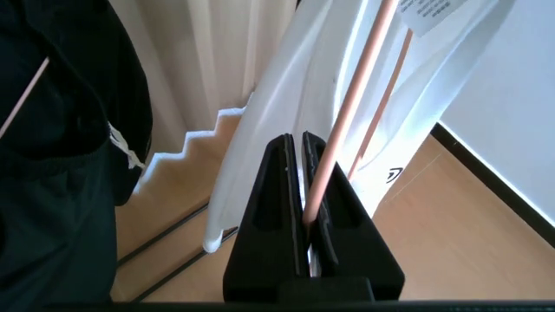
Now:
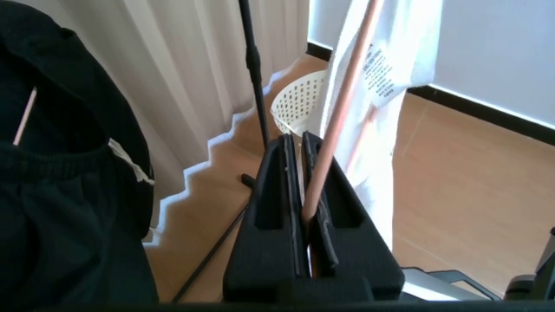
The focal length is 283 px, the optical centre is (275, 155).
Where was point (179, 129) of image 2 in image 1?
[194, 94]
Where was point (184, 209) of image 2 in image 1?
[174, 168]
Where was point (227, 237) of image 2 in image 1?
[205, 210]
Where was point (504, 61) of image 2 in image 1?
[534, 144]
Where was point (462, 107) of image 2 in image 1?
[474, 167]
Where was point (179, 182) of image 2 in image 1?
[178, 143]
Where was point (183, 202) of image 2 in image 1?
[176, 162]
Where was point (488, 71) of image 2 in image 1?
[514, 146]
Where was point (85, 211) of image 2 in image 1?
[63, 204]
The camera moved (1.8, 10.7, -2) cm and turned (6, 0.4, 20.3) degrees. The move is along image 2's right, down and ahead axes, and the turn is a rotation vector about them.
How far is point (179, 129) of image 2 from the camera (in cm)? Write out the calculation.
Match in image 1: (194, 94)
Lens distortion: small
Corrected for the turn = (194, 94) rotated by (-6, -0.4, -20.3) degrees = (182, 155)
Disparity in y = 155 - 129 = 26 px
Pixels from centre = 155 - 155 = 0 px
Depth = (focal length × move down - pixels from centre × move ahead) / disparity = (283 × 10.7 - 0 × (-2)) / 26 = (3028.1 - 0) / 26 = 3028.1 / 26 = 116.5 cm
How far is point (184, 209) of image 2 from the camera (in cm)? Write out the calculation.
Match in image 1: (174, 168)
Lens distortion: small
Corrected for the turn = (174, 168) rotated by (-6, -0.4, -20.3) degrees = (186, 233)
Disparity in y = 233 - 209 = 24 px
Pixels from centre = 233 - 155 = 78 px
Depth = (focal length × move down - pixels from centre × move ahead) / disparity = (283 × 10.7 - 78 × (-2)) / 24 = (3028.1 - (-156)) / 24 = 3184.1 / 24 = 132.7 cm
